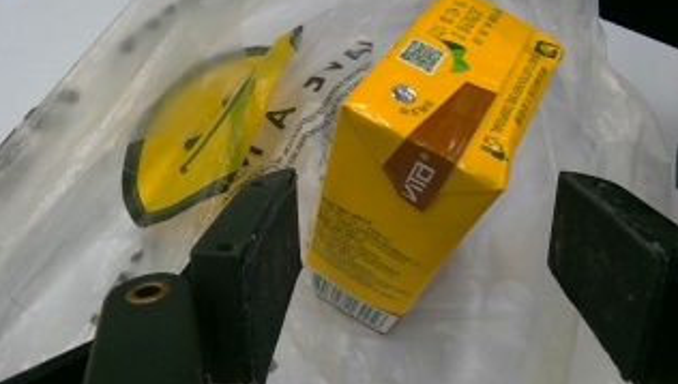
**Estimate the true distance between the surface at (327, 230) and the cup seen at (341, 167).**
I can't find the cup in this picture.

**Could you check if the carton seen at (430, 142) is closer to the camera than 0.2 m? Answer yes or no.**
yes

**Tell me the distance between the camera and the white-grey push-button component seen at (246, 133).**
I can't tell, because I don't see any white-grey push-button component.

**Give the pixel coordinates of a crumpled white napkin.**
I can't spot any crumpled white napkin.

